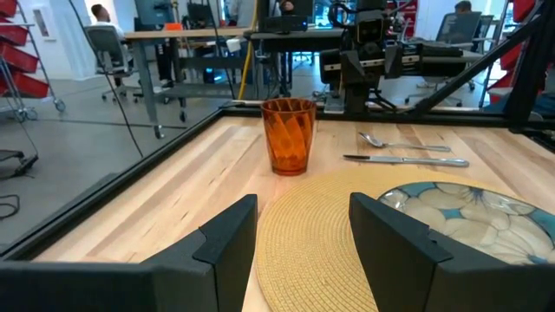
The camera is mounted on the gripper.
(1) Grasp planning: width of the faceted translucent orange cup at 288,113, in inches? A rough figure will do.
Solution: Approximately 3 inches.
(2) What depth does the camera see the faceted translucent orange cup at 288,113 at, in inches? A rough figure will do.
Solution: That's 17 inches.
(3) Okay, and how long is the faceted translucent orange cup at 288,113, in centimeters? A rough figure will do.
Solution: Looks like 14 centimeters.
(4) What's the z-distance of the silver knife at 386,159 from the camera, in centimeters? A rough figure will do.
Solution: The silver knife at 386,159 sits about 51 centimeters away.
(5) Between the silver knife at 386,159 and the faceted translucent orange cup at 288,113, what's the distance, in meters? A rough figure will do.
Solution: It's about 0.21 meters.
